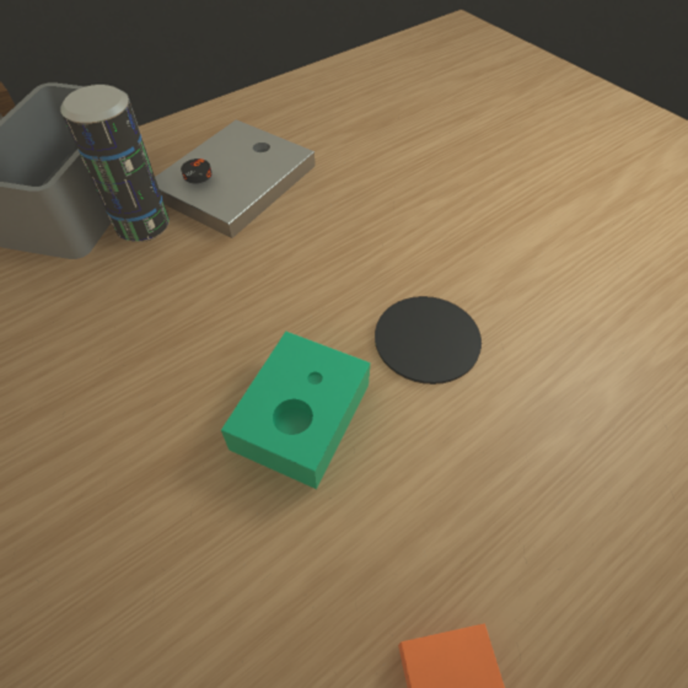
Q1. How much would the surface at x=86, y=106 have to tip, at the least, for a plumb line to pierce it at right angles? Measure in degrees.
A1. 0

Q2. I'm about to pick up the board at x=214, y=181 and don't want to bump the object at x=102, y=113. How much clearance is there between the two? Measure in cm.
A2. 1.0

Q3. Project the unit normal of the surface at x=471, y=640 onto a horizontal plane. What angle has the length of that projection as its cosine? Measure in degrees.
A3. 90

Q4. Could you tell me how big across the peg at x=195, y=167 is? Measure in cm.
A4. 3.0

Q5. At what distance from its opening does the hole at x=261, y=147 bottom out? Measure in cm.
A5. 0.9

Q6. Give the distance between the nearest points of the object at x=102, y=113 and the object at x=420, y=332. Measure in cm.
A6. 23.7

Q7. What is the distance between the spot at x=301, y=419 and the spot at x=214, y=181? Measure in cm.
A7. 29.5

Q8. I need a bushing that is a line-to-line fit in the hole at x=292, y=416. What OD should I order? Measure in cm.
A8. 2.8

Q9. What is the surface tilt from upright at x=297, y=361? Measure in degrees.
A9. 90

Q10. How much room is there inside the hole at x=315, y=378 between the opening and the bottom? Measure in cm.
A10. 0.4

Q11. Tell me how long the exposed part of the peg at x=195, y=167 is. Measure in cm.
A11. 0.9

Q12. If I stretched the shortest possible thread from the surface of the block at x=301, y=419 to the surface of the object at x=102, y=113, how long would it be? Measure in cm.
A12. 19.6

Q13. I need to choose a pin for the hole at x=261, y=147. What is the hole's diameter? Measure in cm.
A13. 2.0

